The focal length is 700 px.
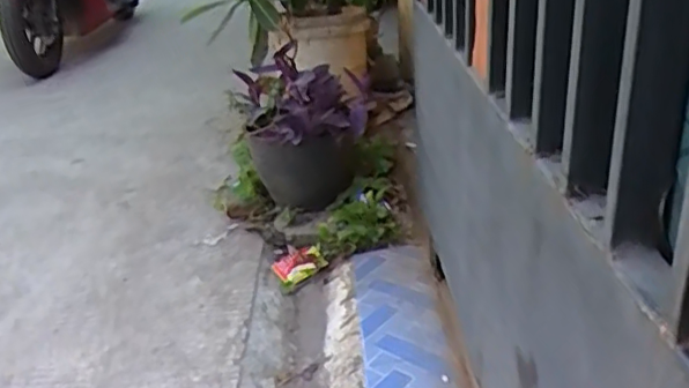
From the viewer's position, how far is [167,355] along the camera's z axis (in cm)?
130.1

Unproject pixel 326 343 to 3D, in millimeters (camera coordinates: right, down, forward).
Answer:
(-34, 283, 1312)

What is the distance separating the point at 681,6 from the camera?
0.418 meters

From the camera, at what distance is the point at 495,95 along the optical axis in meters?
0.781

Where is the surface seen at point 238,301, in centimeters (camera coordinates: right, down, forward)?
(-22.2, 22.7, 146.0)

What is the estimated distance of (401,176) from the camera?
197.7 cm

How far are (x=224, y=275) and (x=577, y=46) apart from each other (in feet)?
3.898

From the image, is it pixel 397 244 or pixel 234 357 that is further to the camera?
pixel 397 244

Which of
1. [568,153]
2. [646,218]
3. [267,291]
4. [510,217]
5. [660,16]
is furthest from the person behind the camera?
[267,291]

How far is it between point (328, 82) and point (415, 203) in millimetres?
381

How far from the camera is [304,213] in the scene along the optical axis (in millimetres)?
1650

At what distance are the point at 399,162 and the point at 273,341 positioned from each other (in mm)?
855

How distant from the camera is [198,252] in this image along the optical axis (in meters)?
1.677

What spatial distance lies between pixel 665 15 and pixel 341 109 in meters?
1.253

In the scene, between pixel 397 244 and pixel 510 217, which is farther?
pixel 397 244

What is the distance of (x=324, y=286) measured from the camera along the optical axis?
4.924 feet

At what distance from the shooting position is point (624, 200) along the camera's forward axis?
1.545 ft

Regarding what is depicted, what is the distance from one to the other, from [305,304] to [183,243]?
0.406 meters

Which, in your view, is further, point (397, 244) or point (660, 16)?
point (397, 244)

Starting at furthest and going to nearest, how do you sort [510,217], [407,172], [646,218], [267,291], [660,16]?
1. [407,172]
2. [267,291]
3. [510,217]
4. [646,218]
5. [660,16]

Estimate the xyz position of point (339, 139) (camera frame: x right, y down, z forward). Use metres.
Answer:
(-0.011, -0.119, 1.506)

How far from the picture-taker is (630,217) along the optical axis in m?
0.474

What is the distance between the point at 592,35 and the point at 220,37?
67.99 inches
